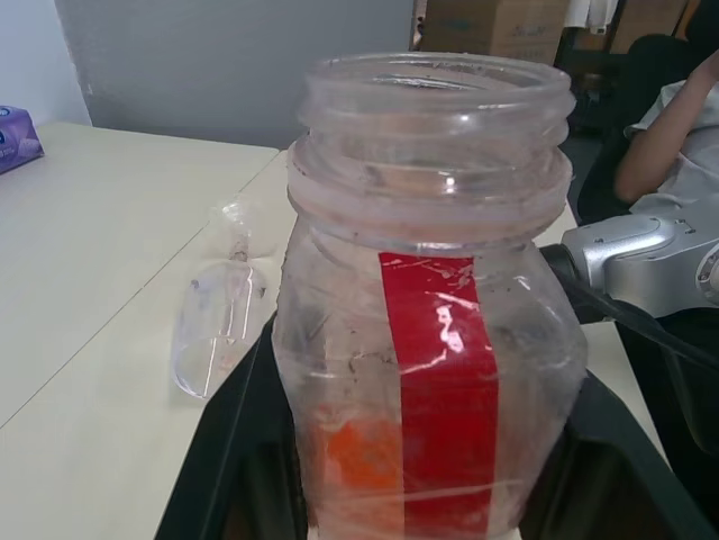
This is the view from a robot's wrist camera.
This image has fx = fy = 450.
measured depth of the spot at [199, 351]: 320 millimeters.
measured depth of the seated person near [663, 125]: 797 millimeters.
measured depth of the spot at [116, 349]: 323 millimeters.
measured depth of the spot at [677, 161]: 772 millimeters.
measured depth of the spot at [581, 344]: 66 millimeters.
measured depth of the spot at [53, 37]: 728 millimeters.
